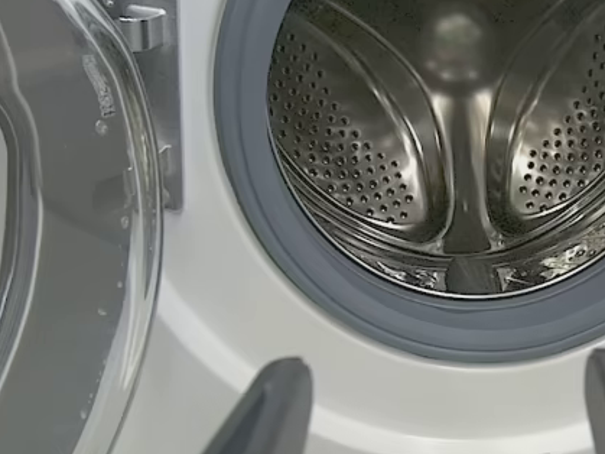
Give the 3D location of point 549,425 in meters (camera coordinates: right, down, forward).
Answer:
(0.173, 0.142, 0.490)

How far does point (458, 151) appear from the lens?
752 millimetres

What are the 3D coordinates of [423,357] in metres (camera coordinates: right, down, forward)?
(0.080, 0.088, 0.481)

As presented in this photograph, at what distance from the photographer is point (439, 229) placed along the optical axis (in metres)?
0.78

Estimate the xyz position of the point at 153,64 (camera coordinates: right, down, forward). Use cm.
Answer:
(-7.3, -8.2, 39.2)

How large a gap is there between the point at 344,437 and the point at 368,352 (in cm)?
6.4

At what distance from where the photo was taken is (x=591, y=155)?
2.224 ft

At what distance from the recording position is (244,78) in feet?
1.32

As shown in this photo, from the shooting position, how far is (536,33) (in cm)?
66.7

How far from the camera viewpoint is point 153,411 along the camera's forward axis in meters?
0.49

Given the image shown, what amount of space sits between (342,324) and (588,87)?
377 mm

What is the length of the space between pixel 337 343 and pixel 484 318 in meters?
0.10

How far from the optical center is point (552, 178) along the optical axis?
2.335 ft

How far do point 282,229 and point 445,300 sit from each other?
0.434ft

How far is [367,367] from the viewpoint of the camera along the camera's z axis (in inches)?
19.08

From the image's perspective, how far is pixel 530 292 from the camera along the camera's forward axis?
0.49 metres
